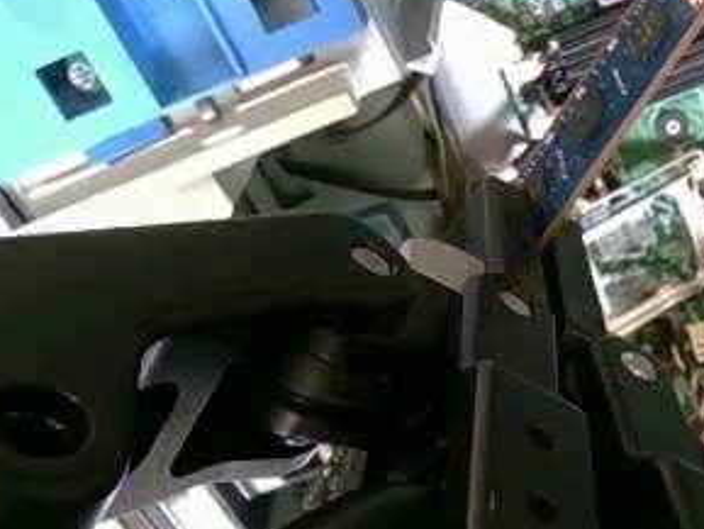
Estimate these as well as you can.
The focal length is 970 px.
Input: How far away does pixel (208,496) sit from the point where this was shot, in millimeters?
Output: 238 mm
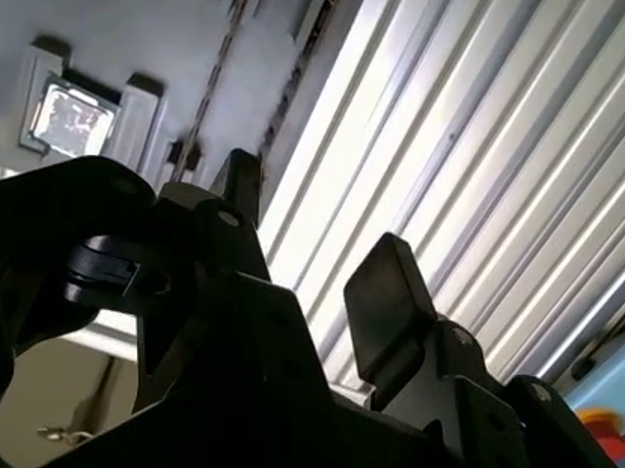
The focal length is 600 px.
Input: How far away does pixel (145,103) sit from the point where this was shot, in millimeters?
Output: 288 mm
